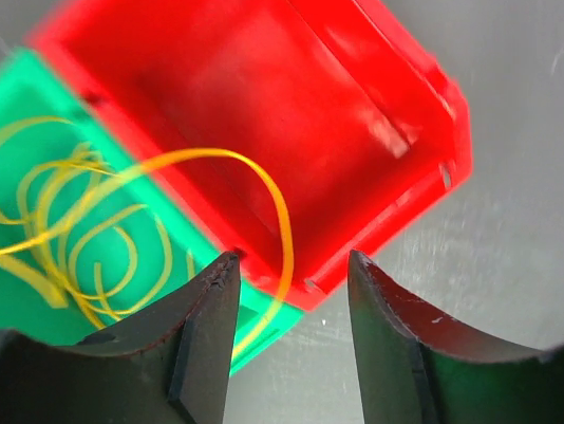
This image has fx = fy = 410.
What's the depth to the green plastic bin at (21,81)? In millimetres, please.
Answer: Around 173 mm.
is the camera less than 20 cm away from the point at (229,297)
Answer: Yes.
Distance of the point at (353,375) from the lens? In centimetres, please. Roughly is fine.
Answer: Around 27 cm.
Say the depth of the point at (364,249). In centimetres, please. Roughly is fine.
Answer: Around 22 cm.
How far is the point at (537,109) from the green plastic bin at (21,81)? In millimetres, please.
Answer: Around 275 mm.
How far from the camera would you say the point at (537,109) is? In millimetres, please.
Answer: Around 246 mm.
